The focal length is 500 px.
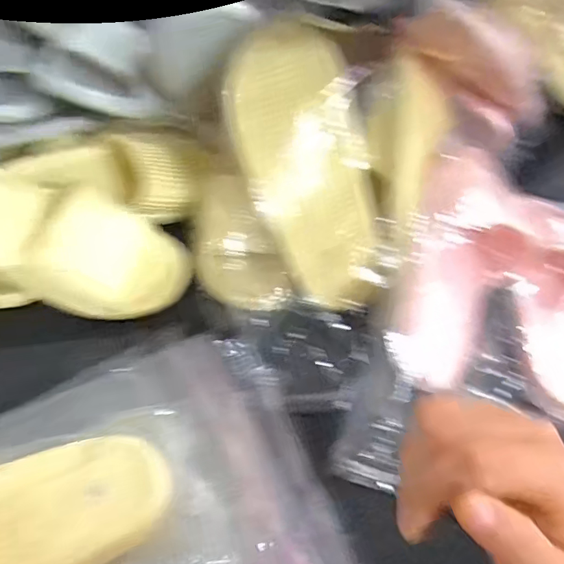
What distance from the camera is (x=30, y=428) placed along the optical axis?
378 mm

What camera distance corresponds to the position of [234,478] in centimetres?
37.8

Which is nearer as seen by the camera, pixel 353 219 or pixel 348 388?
pixel 348 388

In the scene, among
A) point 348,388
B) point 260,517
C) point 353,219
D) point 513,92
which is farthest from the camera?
point 513,92

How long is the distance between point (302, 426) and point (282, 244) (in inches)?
6.40

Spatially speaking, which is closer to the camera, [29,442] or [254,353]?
[29,442]

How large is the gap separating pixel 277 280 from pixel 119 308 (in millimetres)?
144

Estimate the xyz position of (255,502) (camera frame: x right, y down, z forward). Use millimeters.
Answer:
(-20, 164, 369)

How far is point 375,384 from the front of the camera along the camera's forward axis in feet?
1.32

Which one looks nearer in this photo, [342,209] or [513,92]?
[342,209]

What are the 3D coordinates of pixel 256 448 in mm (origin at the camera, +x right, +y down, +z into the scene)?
(-20, 132, 393)

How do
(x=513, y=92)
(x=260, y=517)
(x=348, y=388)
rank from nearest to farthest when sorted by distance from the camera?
(x=260, y=517)
(x=348, y=388)
(x=513, y=92)

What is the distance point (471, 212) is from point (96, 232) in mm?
330

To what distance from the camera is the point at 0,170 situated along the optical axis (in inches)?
19.00

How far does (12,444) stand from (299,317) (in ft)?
0.80

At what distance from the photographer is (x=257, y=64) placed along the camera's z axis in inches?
17.28

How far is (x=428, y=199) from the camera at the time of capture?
17.45 inches

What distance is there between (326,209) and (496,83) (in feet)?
0.78

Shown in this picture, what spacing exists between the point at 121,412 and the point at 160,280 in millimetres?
127

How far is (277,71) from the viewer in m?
0.44

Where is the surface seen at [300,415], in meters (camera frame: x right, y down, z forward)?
(0.015, 0.110, 0.407)

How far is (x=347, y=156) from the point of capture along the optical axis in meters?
0.45

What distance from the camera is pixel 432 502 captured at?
0.20m
